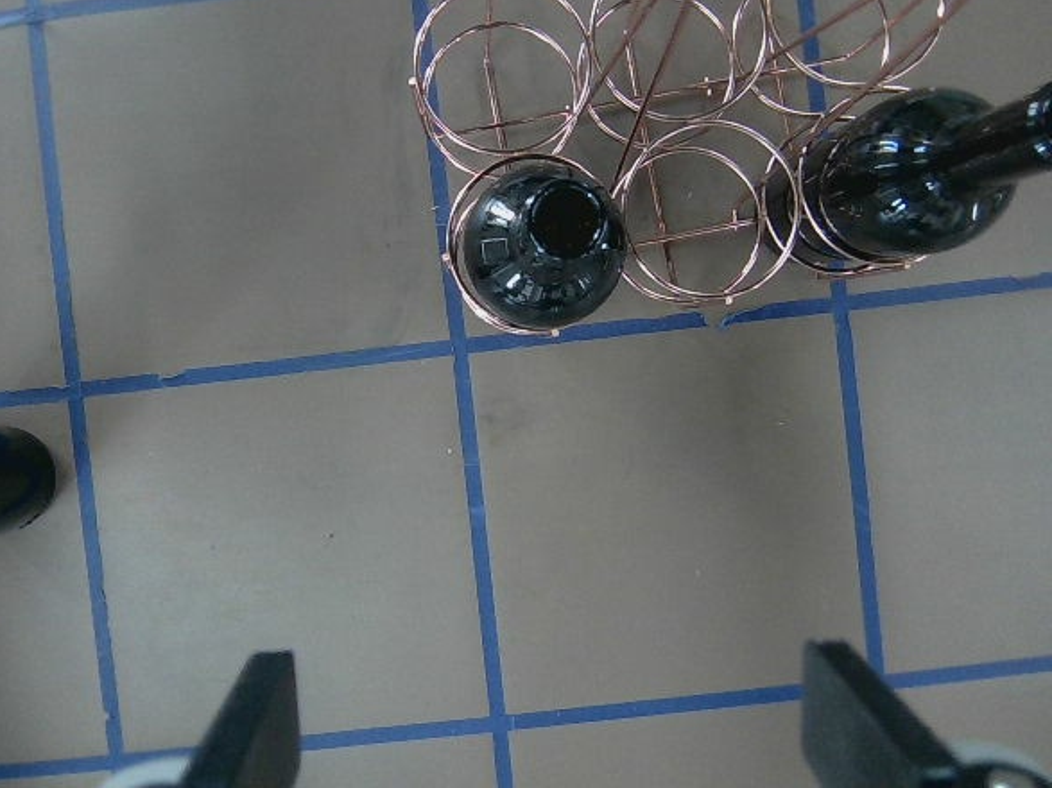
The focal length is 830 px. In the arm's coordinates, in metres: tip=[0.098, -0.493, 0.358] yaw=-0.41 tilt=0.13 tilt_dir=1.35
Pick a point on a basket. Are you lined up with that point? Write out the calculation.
Basket: pixel (678, 106)
Going straight down, the gripper lands at: (519, 471)
Error right in the picture ~ 0.103 m
Error up in the picture ~ 0.225 m
Picture right, in the arm's axes = (cos(yaw), sin(yaw)) = (cos(-0.41), sin(-0.41)) = (0.917, -0.399)
Picture up, in the arm's axes = (-sin(yaw), cos(yaw)) = (0.399, 0.917)
Move = error right * picture right + error up * picture up = 0.103 * (0.917, -0.399) + 0.225 * (0.399, 0.917) = (0.184, 0.165) m
Target = tip + move = (0.098, -0.493) + (0.184, 0.165) = (0.282, -0.328) m
Length of the move = sqrt(0.184**2 + 0.165**2) = 0.247 m
Lined up (within 0.02 m)? 0.247 >= 0.02, so no
